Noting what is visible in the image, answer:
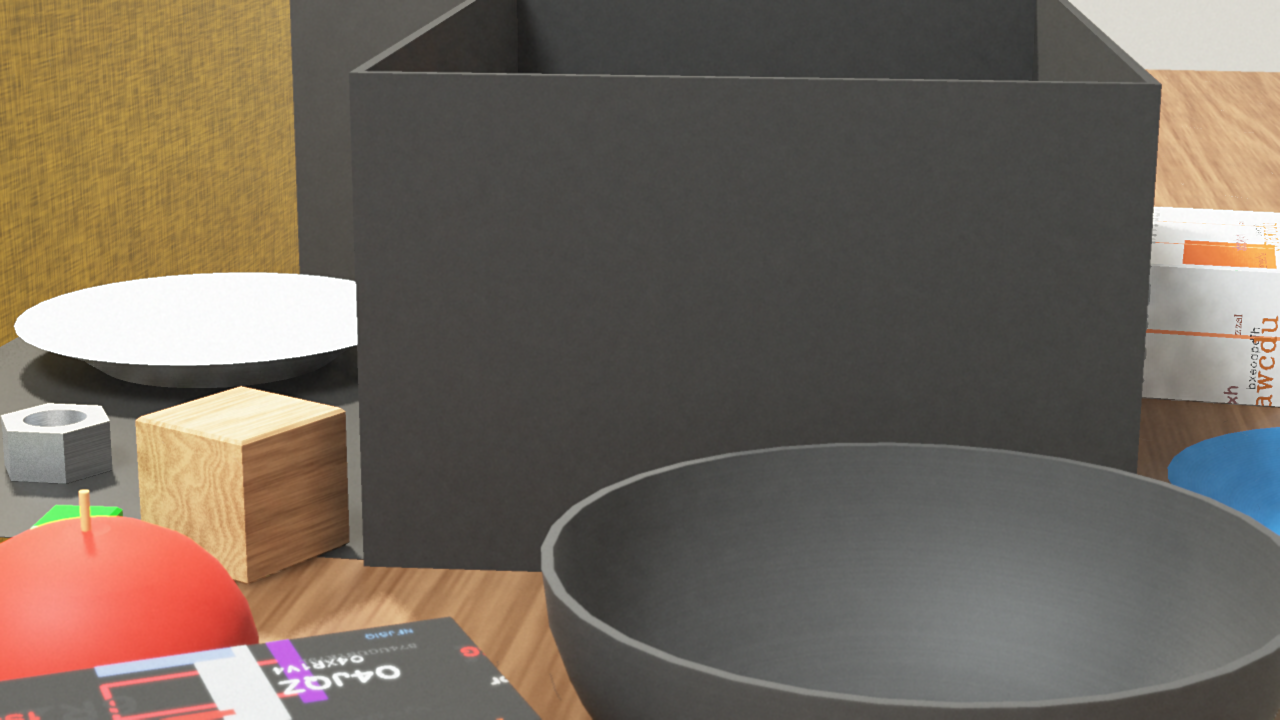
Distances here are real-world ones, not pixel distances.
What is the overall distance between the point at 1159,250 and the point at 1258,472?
176 millimetres

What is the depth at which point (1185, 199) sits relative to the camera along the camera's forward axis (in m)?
1.43

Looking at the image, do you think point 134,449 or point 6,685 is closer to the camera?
point 6,685

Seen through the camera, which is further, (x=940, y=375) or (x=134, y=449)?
(x=134, y=449)

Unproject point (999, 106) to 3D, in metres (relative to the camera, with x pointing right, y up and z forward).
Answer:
(0.114, 0.081, 0.699)

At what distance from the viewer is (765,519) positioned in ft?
2.11

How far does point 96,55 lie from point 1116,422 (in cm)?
116.5

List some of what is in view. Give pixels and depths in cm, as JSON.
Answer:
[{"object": "nut", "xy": [56, 443], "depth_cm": 83.8}, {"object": "block", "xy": [247, 478], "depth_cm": 72.8}]

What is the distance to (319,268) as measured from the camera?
4.16 m

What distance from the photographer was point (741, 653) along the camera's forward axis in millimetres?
626

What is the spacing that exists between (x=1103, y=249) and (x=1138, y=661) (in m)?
0.16

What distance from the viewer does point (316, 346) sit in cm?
103.2

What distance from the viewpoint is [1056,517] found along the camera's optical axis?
636 millimetres

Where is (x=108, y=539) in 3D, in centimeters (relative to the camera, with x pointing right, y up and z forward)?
(-13.3, -4.5, 55.2)

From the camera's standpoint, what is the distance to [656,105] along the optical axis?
0.71 meters

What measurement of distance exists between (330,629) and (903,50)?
0.49 metres

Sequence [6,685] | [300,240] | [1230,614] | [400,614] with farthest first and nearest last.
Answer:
[300,240]
[400,614]
[1230,614]
[6,685]

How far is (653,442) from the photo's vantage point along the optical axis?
737mm
